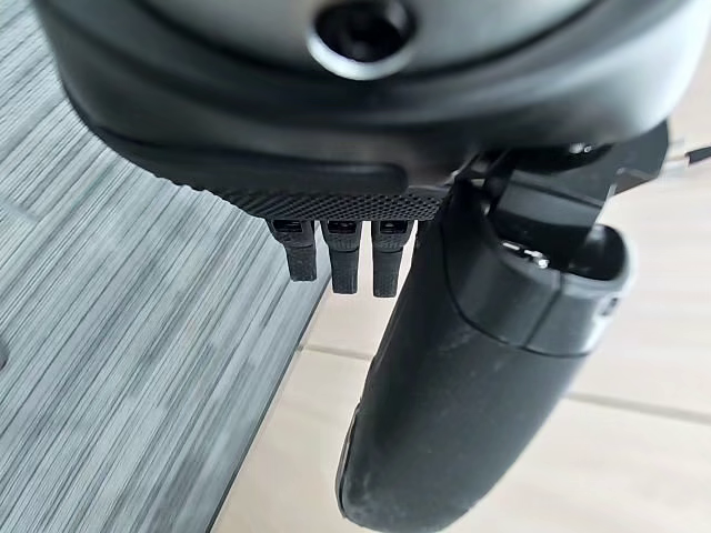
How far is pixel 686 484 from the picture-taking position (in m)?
0.339

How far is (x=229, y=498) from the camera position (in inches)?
26.99

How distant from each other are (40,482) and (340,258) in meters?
0.687

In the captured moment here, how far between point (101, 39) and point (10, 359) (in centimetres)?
68.2

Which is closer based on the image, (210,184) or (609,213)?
(210,184)

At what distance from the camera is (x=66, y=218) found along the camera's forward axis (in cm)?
53.3

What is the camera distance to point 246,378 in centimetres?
77.2

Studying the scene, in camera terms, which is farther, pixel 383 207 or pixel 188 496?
pixel 188 496

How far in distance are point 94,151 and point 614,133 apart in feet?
2.415

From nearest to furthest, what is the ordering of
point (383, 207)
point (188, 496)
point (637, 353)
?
point (383, 207), point (637, 353), point (188, 496)

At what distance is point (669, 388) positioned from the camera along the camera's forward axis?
0.381m

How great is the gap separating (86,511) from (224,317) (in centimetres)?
38.6

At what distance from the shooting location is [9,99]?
1.570 ft

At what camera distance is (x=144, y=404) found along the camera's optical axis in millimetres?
620

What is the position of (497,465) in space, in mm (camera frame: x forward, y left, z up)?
(65, -24, -35)

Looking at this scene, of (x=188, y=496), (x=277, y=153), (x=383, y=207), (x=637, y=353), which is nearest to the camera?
(x=277, y=153)

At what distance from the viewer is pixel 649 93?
46 mm

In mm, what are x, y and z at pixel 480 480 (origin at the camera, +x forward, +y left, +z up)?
(66, -21, -39)

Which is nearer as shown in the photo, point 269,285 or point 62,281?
point 62,281

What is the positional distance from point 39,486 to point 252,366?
38.0 centimetres

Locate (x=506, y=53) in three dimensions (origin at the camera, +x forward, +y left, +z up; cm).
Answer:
(4.3, -1.7, 2.9)

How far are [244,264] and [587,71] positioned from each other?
77.9cm

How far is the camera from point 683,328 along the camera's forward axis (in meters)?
0.401
